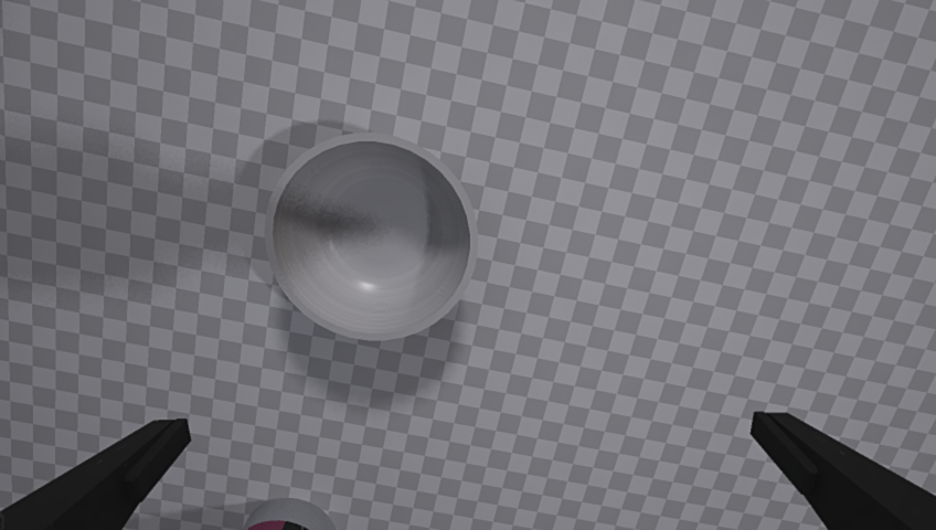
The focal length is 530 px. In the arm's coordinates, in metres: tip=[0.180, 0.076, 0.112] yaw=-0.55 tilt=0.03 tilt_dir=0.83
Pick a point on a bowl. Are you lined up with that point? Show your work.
Bowl: at (371, 236)
Going straight down, the gripper lands at: (466, 271)
Error right in the picture ~ -0.039 m
Error up in the picture ~ 0.009 m
Picture right, in the arm's axes = (cos(yaw), sin(yaw)) = (cos(-0.55), sin(-0.55)) = (0.853, -0.523)
Picture up, in the arm's axes = (-sin(yaw), cos(yaw)) = (0.523, 0.853)
Move = error right * picture right + error up * picture up = -0.039 * (0.853, -0.523) + 0.009 * (0.523, 0.853) = (-0.029, 0.028) m
Goal = tip + move = (0.180, 0.076) + (-0.029, 0.028) = (0.151, 0.104) m
Distance to move = sqrt((-0.029)**2 + 0.028**2) = 0.040 m
Lined up (within 0.02 m)? 0.040 >= 0.02, so no
